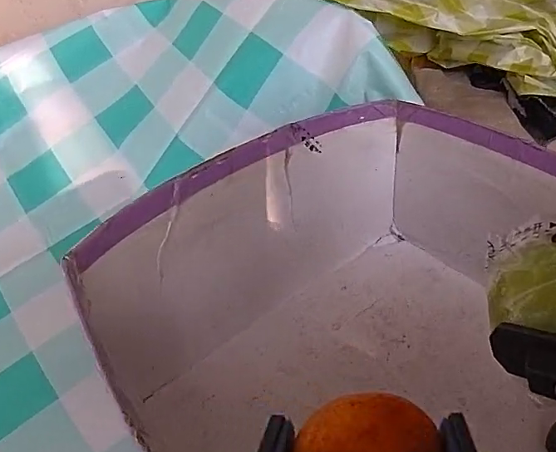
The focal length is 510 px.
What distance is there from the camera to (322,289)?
0.35 metres

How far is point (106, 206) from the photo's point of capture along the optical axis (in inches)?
18.74

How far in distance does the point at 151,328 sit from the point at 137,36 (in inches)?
15.99

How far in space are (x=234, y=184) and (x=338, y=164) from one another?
8.0cm

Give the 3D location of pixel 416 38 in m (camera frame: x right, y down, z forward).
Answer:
(0.315, -0.462, 1.150)

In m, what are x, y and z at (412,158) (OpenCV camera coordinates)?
(0.093, -0.049, 0.349)

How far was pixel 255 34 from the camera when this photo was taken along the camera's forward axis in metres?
0.43

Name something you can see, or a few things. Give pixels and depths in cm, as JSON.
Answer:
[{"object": "purple-rimmed white box", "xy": [239, 166], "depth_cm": 29.3}]

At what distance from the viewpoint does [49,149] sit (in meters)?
0.51

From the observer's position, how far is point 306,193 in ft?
1.09

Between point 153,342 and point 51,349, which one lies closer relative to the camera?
point 153,342

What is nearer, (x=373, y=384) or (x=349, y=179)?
(x=373, y=384)

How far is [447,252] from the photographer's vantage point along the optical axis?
1.186ft

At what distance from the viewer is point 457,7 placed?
983mm

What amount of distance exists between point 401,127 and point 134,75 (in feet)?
1.08

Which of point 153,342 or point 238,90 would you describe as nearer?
point 153,342

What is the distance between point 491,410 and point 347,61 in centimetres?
27.4

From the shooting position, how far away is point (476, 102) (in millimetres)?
1032
